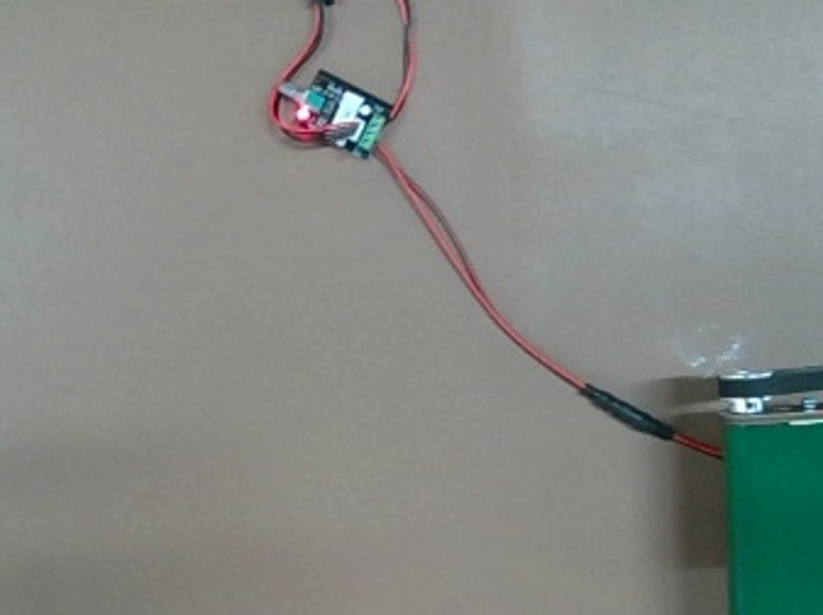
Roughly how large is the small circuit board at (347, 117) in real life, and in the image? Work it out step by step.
Physical span ≈ 5.0 cm
Endpoints: (303, 94), (379, 134)
Span in the image = sqrt((379 - 303)^2 + (134 - 94)^2) = 86 px
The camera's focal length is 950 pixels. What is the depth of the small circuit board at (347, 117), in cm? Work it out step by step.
Depth = focal length * physical span / span in the image = 950 * 5.0 / 86 = 55.2 cm
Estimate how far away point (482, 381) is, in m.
0.571
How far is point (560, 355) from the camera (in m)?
0.566
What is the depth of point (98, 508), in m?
0.593
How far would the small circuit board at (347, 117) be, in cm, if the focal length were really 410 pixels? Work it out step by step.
Depth = focal length * physical span / span in the image = 410 * 5.0 / 86 = 23.8 cm
